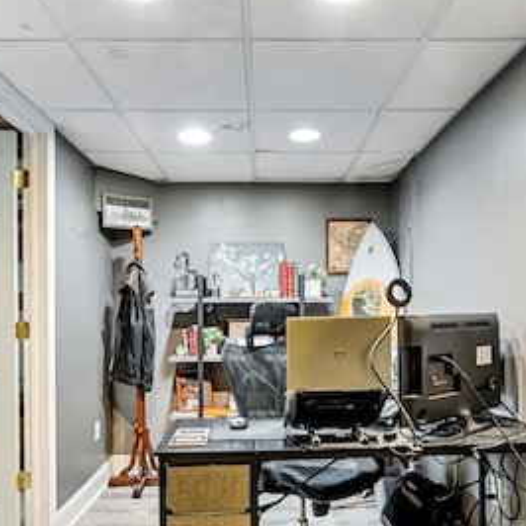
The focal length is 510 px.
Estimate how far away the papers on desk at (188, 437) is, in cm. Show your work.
Edges: (169, 438), (209, 437)
Physical size ≈ 15.1 cm
Size in pixels = √((209 - 169)² + (438 - 437)²) = 40 px
Depth = focal length × physical size / size in pixels = 510 × 15.1 / 40 = 192.5 cm
